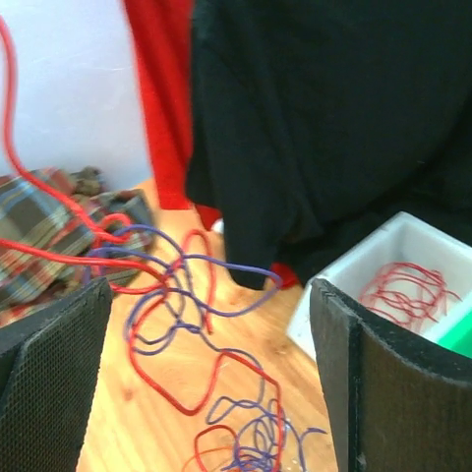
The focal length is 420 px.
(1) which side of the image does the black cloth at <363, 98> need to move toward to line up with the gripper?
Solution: left
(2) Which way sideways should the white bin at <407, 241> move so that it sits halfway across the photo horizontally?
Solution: left
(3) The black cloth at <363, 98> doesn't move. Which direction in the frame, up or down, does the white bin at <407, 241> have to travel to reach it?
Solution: up
